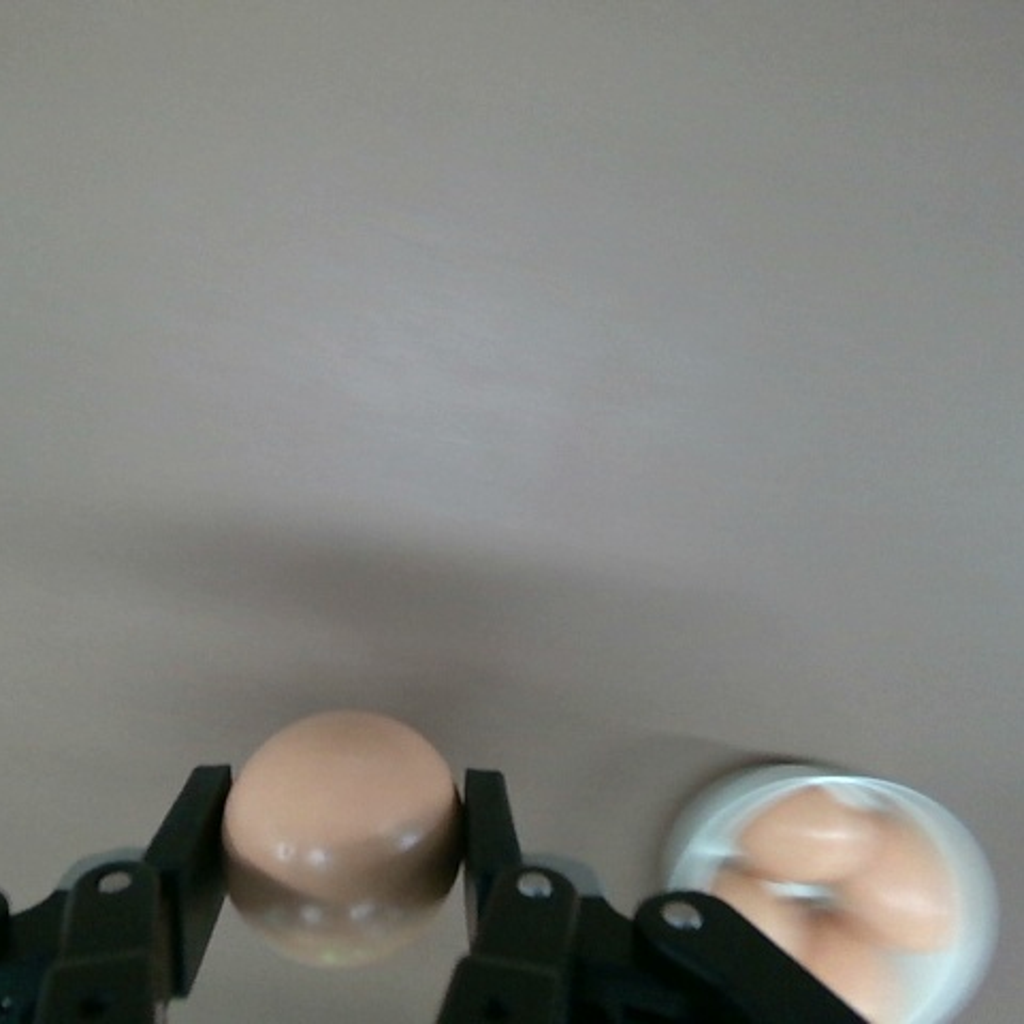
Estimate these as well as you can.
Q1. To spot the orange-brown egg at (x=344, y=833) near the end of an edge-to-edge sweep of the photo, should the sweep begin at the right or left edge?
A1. right

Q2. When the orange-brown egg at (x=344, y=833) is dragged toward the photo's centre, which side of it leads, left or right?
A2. right

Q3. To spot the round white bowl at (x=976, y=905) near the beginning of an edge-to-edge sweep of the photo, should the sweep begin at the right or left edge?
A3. right

